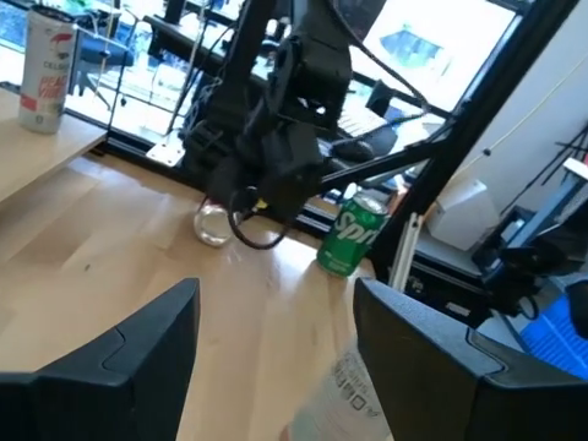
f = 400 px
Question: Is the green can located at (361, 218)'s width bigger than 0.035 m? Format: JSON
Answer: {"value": true}

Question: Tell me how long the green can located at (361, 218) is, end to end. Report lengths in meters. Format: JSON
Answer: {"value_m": 0.131}

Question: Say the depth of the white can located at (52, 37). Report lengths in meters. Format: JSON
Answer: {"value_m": 0.498}

